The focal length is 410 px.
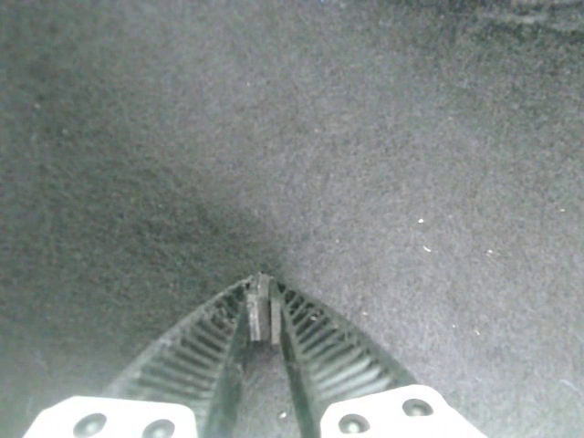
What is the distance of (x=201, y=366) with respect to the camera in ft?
0.319

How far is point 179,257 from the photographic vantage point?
0.408 ft

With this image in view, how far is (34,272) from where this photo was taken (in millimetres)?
119

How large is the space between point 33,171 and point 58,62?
3.2cm

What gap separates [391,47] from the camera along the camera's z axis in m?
0.135

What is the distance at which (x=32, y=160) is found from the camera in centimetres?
11.9

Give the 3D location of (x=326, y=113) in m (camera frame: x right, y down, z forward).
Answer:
(0.013, -0.032, 0.133)

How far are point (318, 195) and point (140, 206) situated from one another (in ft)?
0.178

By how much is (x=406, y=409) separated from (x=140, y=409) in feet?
0.174

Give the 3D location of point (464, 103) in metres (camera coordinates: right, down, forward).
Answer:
(0.059, -0.037, 0.140)

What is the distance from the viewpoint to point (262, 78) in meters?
0.129

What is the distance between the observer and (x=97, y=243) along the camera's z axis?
0.121 metres

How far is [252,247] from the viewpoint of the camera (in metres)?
0.128

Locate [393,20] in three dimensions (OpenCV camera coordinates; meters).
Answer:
(0.034, -0.061, 0.133)

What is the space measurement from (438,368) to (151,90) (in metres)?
0.126

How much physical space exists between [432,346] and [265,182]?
0.253 ft

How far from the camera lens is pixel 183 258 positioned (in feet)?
0.408

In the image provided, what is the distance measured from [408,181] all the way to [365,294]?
4.0cm
